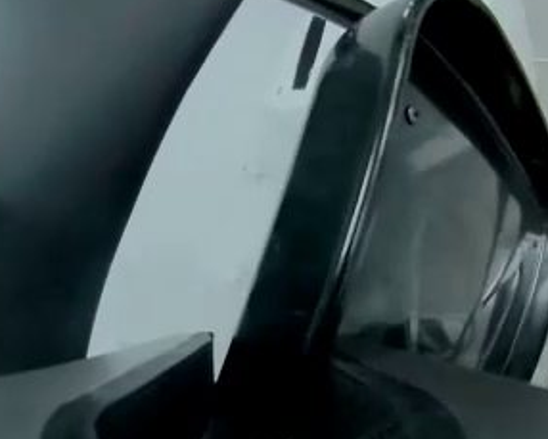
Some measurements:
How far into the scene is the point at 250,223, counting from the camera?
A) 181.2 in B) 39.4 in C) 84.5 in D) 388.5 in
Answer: B)
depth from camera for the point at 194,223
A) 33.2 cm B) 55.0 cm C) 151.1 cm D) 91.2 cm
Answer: D)
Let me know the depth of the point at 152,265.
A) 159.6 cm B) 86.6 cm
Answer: B)
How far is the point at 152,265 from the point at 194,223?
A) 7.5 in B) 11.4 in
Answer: A)
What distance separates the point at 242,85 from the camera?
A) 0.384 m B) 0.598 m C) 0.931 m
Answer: C)
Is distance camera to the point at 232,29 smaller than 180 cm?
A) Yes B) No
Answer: A)
